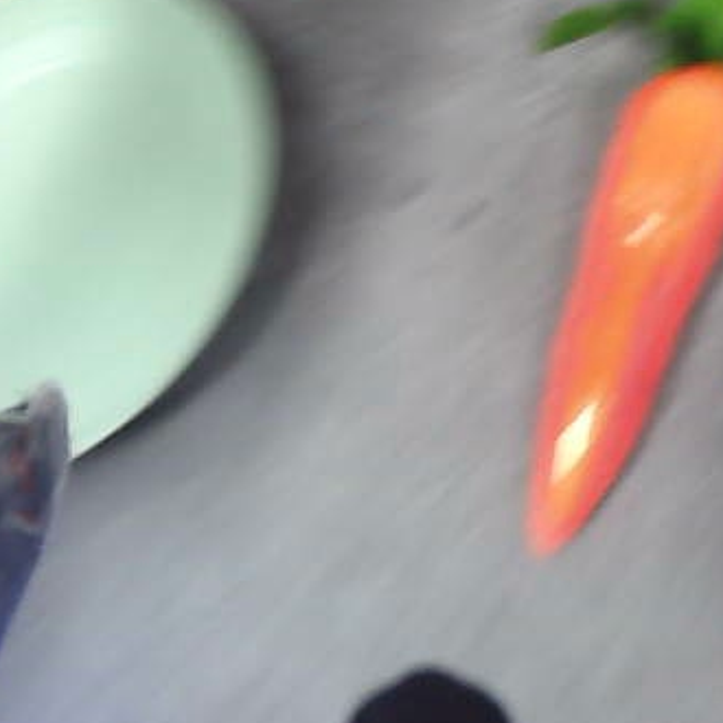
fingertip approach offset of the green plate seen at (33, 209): 10 in.
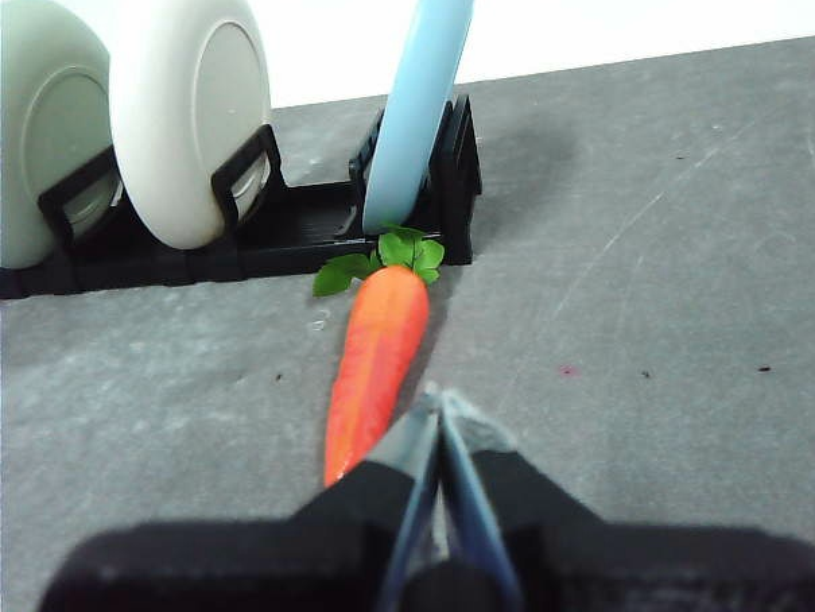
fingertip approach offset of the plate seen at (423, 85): 9 in.
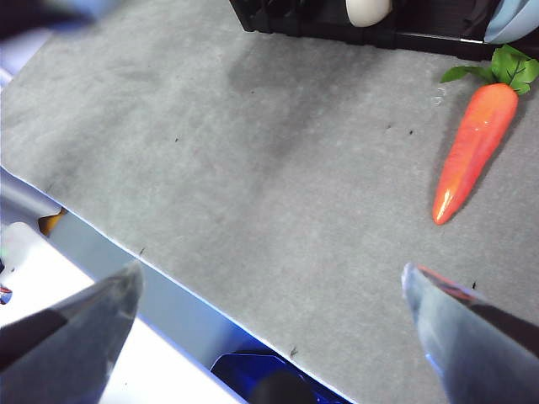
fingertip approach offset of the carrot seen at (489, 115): 9 in.
